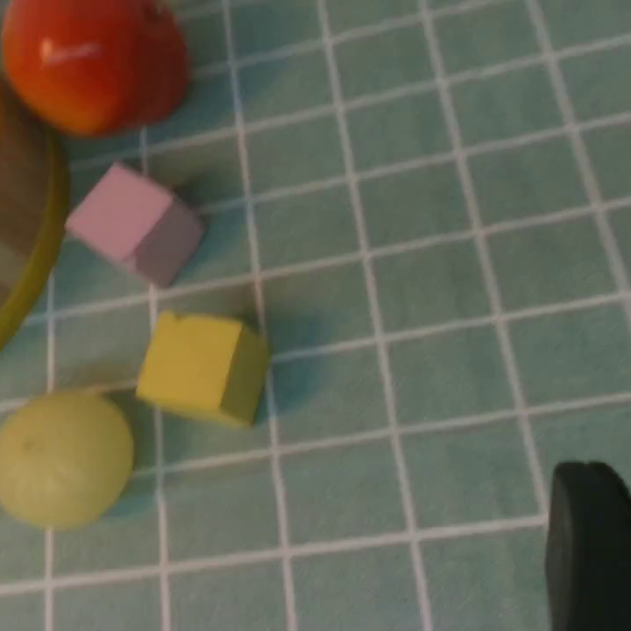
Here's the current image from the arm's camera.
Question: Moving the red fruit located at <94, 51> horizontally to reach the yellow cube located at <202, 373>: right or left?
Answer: right

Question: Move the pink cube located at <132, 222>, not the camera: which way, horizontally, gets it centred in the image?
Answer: right

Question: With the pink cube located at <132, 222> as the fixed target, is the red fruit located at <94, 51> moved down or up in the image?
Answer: down

